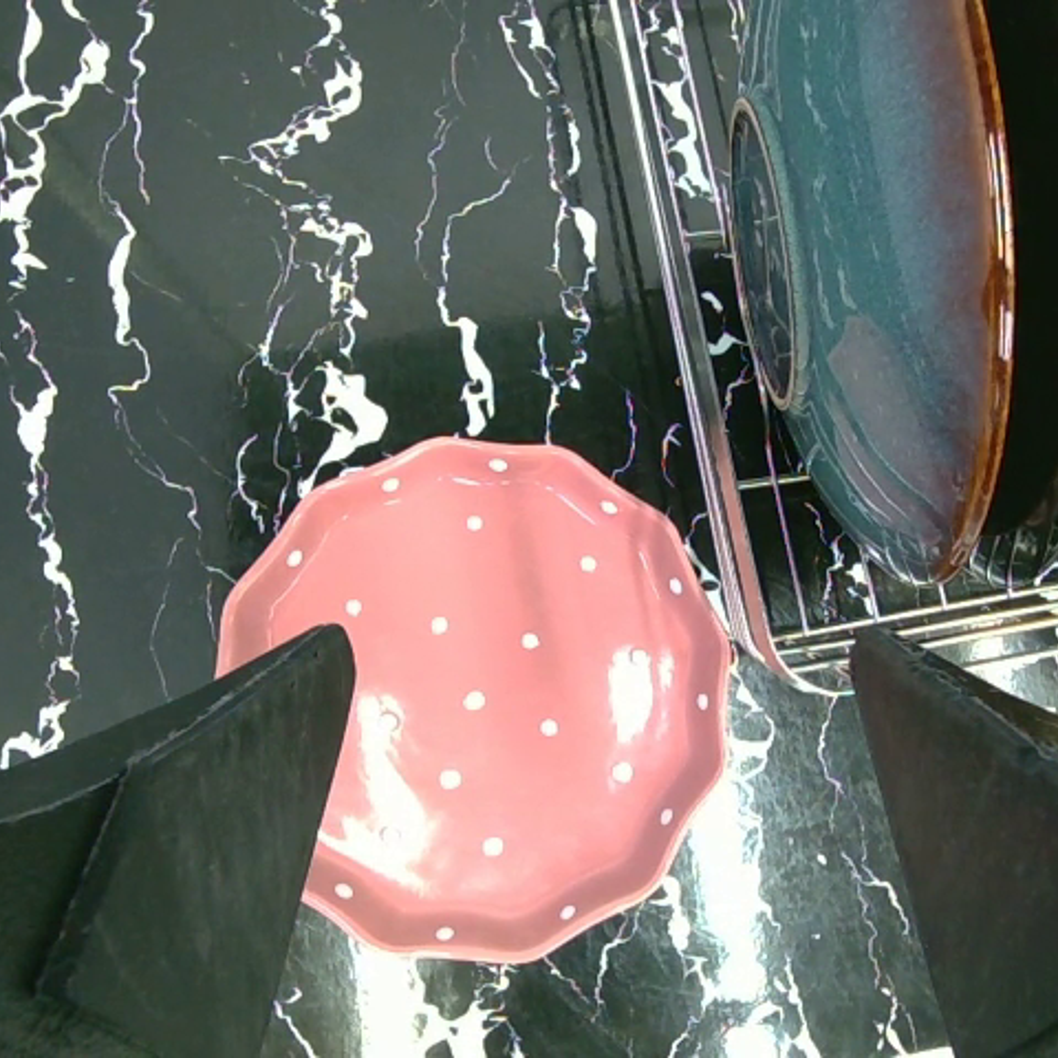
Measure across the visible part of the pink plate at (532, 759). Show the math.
Actual size ≈ 19.4 cm
Opposite edges: (398, 457), (577, 931)
Size in pixels = √((577 - 398)² + (931 - 457)²) = 507 px
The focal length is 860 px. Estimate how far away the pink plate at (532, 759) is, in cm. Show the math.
Depth = focal length × actual size / size in pixels = 860 × 19.4 / 507 = 32.9 cm
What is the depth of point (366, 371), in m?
0.36
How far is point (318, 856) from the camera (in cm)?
32.0
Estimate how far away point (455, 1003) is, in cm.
33.0
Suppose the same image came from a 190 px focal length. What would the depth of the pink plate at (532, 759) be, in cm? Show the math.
Depth = focal length × actual size / size in pixels = 190 × 19.4 / 507 = 7.3 cm
